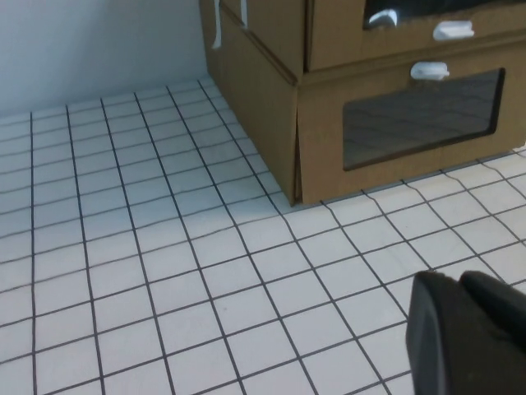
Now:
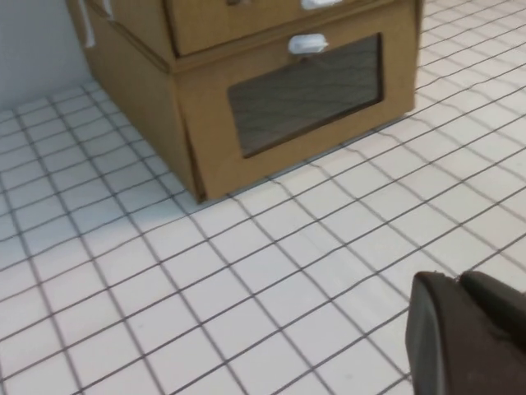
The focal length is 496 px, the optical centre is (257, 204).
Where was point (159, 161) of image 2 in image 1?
[260, 160]
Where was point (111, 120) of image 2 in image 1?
[221, 116]
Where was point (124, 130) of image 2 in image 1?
[231, 127]
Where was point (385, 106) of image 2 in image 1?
[495, 139]
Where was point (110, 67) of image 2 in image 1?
[229, 67]
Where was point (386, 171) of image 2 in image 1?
[485, 204]
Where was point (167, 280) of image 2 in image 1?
[254, 271]
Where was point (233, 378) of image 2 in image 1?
[305, 373]
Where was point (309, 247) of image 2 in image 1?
[395, 265]
